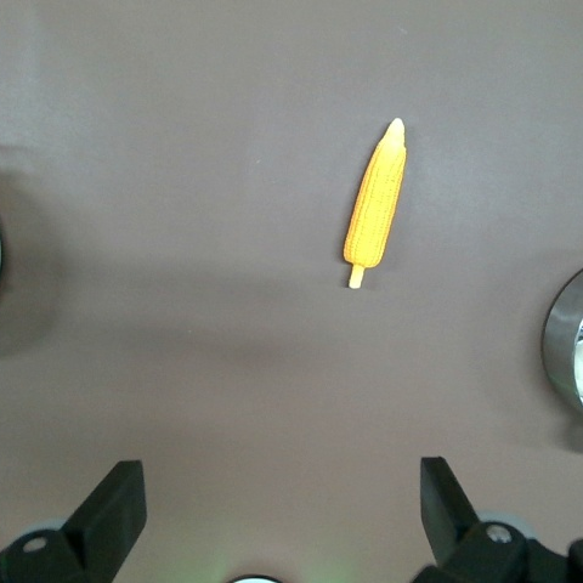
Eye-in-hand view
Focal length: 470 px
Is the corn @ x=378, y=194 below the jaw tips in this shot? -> No.
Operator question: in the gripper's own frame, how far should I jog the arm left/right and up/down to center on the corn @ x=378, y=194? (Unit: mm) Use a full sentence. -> To center the corn @ x=378, y=194 on the tool axis, the gripper moves 90 millimeters to the right and 130 millimeters up.
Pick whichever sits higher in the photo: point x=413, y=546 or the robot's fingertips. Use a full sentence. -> The robot's fingertips are higher in the photo.
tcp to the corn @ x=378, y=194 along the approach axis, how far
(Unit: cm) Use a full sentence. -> Along where the gripper points, the separation between its tips and the corn @ x=378, y=194 is 41.1 centimeters.
